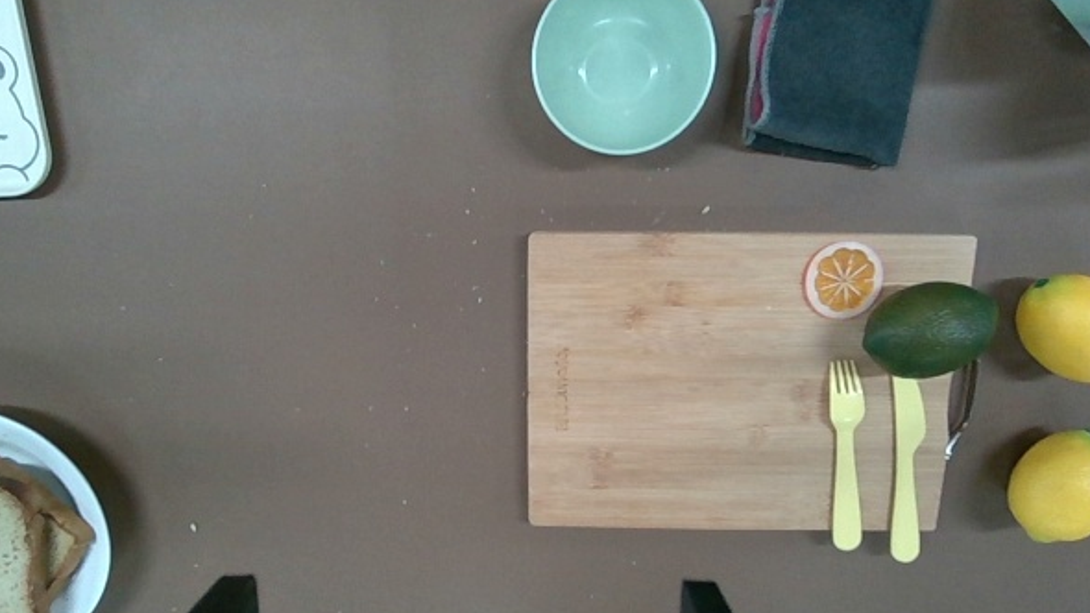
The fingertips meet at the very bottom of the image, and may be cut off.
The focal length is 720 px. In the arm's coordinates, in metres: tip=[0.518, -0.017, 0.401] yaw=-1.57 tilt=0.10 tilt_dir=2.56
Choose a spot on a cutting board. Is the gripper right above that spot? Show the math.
Cutting board: pixel (680, 351)
Where the gripper would land: (533, 312)
Offset right in the picture: about 0.112 m
Offset up in the picture: about -0.031 m
Picture right, in the arm's axes = (cos(yaw), sin(yaw)) = (cos(-1.57), sin(-1.57)) = (0.001, -1.000)
Picture up, in the arm's axes = (-sin(yaw), cos(yaw)) = (1.000, 0.001)
Move = offset right * picture right + offset up * picture up = 0.112 * (0.001, -1.000) + (-0.031) * (1.000, 0.001) = (-0.031, -0.112) m
Goal = tip + move = (0.518, -0.017) + (-0.031, -0.112) = (0.487, -0.129) m
Distance to move = sqrt((-0.031)^2 + (-0.112)^2) = 0.116 m
Lined up (within 0.02 m)? 0.116 >= 0.02, so no
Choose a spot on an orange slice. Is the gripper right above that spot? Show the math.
Orange slice: pixel (845, 274)
Where the gripper would land: (533, 312)
Offset right in the picture: about 0.230 m
Offset up in the picture: about 0.028 m
Picture right, in the arm's axes = (cos(yaw), sin(yaw)) = (cos(-1.57), sin(-1.57)) = (0.001, -1.000)
Picture up, in the arm's axes = (-sin(yaw), cos(yaw)) = (1.000, 0.001)
Move = offset right * picture right + offset up * picture up = 0.230 * (0.001, -1.000) + 0.028 * (1.000, 0.001) = (0.028, -0.230) m
Goal = tip + move = (0.518, -0.017) + (0.028, -0.230) = (0.546, -0.247) m
Distance to move = sqrt(0.028^2 + (-0.230)^2) = 0.232 m
Lined up (within 0.02 m)? 0.232 >= 0.02, so no
